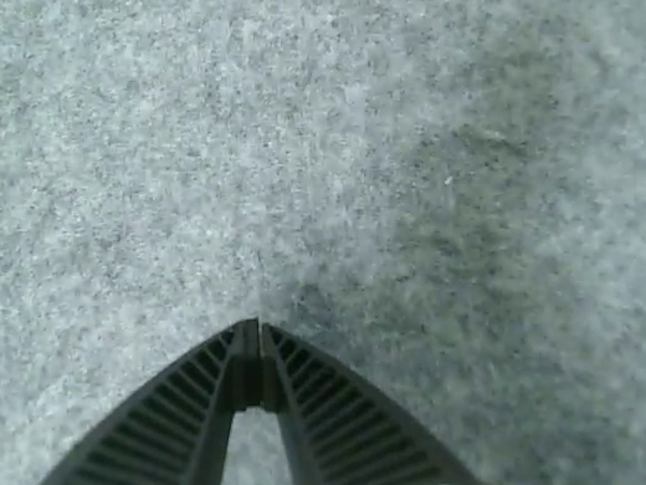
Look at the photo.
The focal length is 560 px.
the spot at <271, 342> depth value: 12 cm
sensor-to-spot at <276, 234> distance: 16 cm
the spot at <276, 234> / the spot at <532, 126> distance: 8 cm
